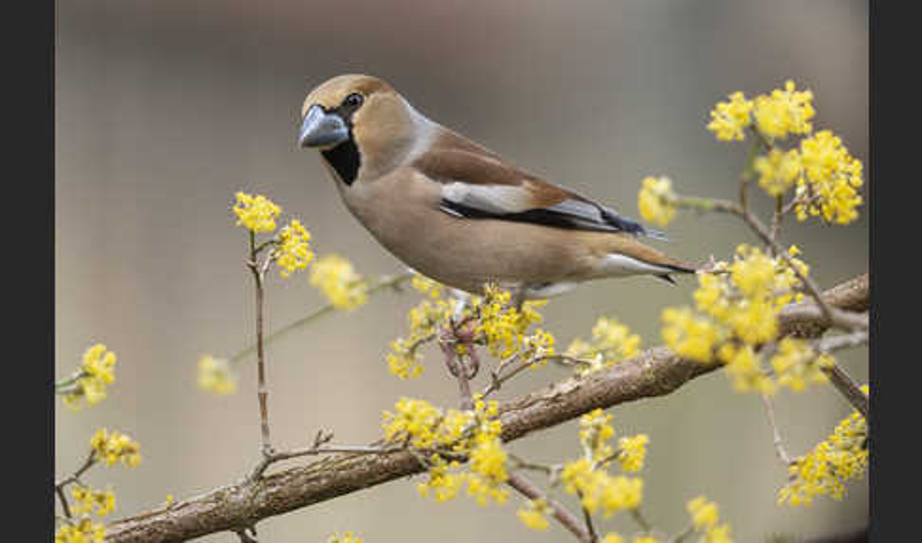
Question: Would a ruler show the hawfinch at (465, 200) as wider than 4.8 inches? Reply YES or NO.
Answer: NO

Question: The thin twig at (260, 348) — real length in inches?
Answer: 3.1 inches

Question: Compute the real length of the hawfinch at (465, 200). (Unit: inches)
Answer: 6.8 inches

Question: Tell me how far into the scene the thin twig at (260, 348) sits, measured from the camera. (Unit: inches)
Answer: 20.8 inches

